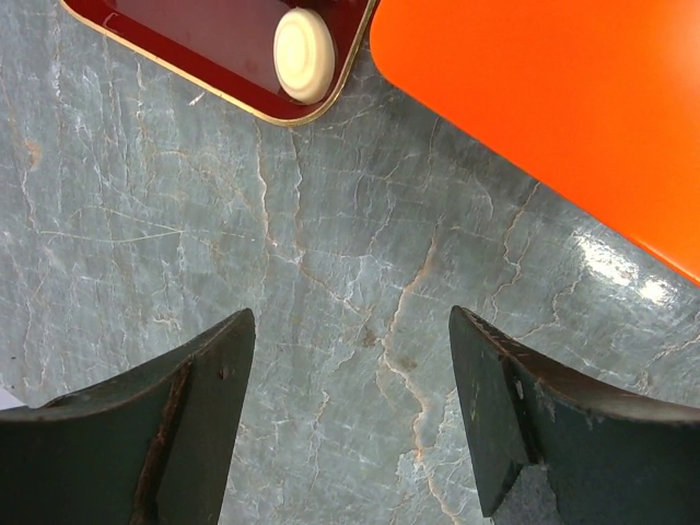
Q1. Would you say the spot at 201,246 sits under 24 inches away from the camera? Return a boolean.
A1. true

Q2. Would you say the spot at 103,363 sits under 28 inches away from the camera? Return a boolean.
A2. true

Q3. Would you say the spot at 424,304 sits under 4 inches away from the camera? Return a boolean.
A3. false

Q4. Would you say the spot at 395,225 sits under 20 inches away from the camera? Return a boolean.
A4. true

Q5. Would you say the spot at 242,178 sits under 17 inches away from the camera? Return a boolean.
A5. true

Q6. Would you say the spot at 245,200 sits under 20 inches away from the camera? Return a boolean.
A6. true

